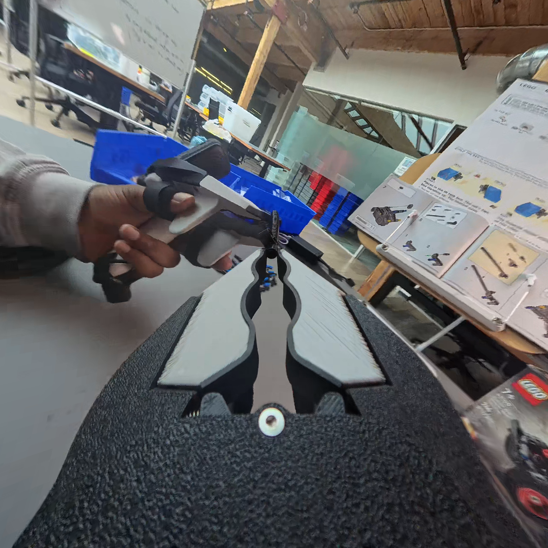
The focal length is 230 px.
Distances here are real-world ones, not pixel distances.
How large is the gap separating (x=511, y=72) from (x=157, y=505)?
392.2 cm

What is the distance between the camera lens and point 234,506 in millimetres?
40

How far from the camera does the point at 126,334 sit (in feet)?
0.748

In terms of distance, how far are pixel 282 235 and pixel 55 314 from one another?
0.586m

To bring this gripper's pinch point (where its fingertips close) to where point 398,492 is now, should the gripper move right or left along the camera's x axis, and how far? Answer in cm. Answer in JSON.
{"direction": "right", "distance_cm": 2.3}

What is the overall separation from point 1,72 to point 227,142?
2940 millimetres

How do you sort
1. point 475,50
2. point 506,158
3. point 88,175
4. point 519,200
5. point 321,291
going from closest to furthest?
point 321,291
point 519,200
point 506,158
point 88,175
point 475,50

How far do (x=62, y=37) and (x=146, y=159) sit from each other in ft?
9.059

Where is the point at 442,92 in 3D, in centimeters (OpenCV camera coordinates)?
(249.9, -268.1, 340.3)

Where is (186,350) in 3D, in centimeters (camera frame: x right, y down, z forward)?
(-2.8, 2.4, 7.3)

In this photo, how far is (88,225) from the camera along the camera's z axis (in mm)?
216

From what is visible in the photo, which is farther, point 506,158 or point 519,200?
point 506,158

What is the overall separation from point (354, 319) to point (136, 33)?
2.604 metres

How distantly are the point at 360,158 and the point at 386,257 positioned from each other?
4.736m

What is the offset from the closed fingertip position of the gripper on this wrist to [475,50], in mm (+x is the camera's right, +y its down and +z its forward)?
(2755, -3046, 2998)

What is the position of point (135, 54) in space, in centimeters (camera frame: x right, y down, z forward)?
(-105.0, -166.6, 174.6)

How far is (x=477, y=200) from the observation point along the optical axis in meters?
0.399

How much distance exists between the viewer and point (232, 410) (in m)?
0.215

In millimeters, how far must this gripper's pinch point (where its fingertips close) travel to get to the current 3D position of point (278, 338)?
211

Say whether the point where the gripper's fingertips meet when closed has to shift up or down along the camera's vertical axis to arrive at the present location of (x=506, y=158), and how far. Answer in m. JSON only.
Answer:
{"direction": "up", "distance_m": 0.189}

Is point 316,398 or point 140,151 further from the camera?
point 140,151

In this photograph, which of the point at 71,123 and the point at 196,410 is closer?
the point at 196,410

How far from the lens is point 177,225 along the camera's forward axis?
19.2 centimetres

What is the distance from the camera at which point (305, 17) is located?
176.11 inches

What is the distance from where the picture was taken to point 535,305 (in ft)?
1.091

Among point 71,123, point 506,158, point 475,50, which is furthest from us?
point 475,50

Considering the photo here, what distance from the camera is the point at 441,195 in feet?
1.388
